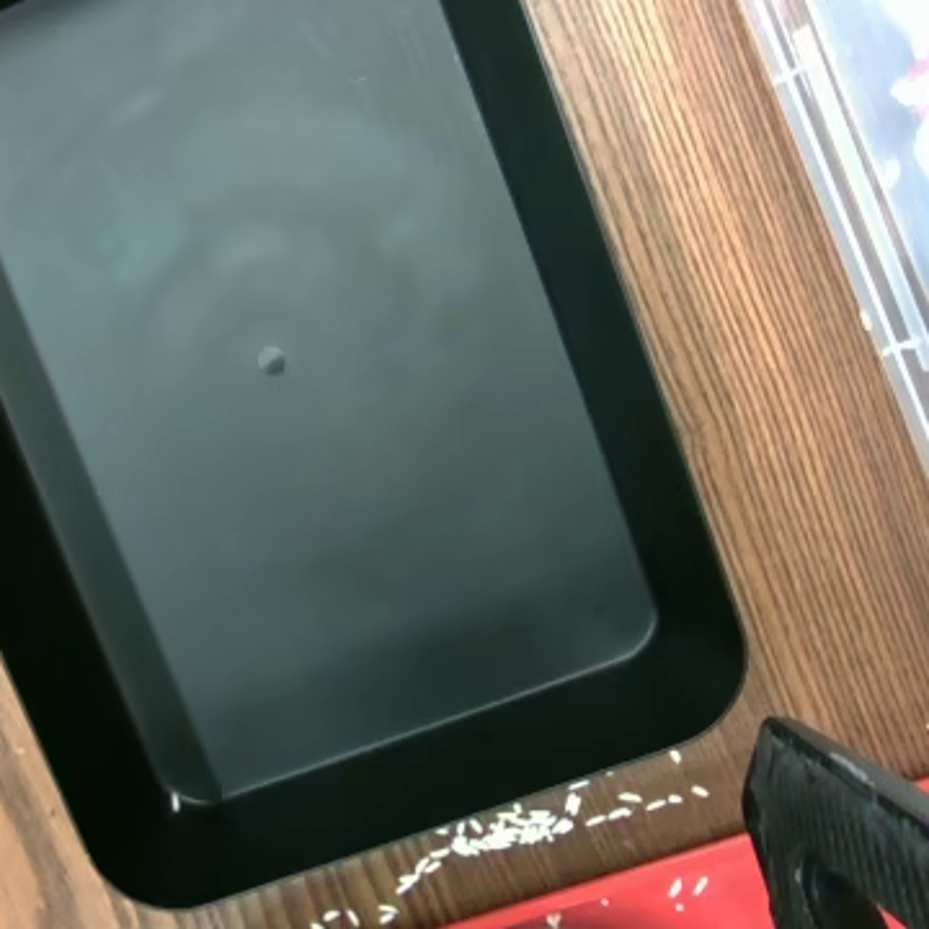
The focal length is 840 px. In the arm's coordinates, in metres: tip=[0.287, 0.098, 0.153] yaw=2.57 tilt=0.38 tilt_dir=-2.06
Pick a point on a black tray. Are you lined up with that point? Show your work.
Black tray: pixel (233, 285)
Spot straight below the gripper: (358, 532)
Offset right in the picture ≈ -0.038 m
Offset up in the picture ≈ 0.074 m
Picture right, in the arm's axes = (cos(yaw), sin(yaw)) = (cos(2.57), sin(2.57)) = (-0.841, 0.541)
Picture up, in the arm's axes = (-sin(yaw), cos(yaw)) = (-0.541, -0.841)
Move = offset right · picture right + offset up · picture up = -0.038 · (-0.841, 0.541) + 0.074 · (-0.541, -0.841) = (-0.008, -0.083) m
Goal = tip + move = (0.287, 0.098) + (-0.008, -0.083) = (0.279, 0.015) m
Length of the move = √((-0.008)² + (-0.083)²) = 0.083 m
Lined up (within 0.02 m)? 0.083 ≥ 0.02, so no
